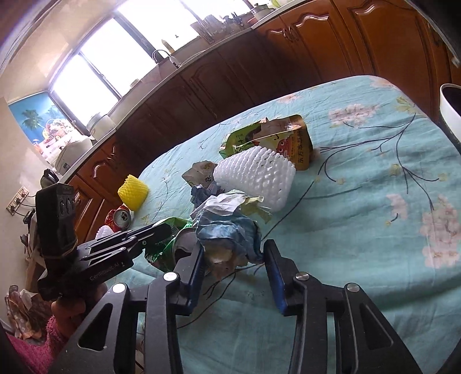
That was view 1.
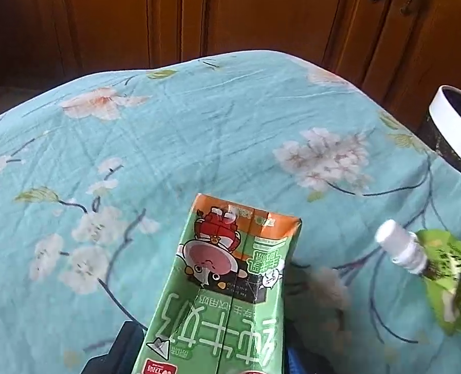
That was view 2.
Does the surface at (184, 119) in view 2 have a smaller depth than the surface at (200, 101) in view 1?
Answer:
yes
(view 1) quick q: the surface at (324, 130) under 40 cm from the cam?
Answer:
yes
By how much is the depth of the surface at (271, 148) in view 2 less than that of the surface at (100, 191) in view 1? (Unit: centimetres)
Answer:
61 cm
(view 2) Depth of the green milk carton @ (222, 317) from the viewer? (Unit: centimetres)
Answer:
9 cm
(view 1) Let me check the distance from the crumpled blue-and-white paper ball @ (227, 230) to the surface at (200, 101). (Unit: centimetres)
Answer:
136 cm
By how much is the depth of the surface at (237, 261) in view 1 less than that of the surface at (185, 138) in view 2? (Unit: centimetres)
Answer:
7 cm
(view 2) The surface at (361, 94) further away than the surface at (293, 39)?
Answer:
no
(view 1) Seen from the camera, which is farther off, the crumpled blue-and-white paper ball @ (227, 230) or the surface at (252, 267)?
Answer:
the surface at (252, 267)
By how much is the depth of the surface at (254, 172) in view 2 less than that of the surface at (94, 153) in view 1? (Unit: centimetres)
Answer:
65 cm
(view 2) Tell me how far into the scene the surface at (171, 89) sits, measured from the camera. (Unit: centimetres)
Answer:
21 cm
